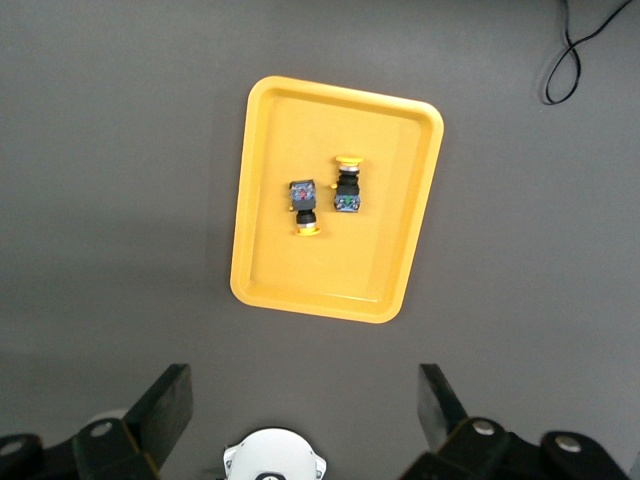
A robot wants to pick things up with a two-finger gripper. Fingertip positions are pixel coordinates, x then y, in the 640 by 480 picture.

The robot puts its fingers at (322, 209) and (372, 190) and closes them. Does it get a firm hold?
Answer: Yes

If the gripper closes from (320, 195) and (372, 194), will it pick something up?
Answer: Yes

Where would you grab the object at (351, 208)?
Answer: [[324, 182], [365, 183]]

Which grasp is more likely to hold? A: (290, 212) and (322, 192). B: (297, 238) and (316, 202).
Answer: A

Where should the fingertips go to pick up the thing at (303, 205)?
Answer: [[284, 207], [323, 203]]

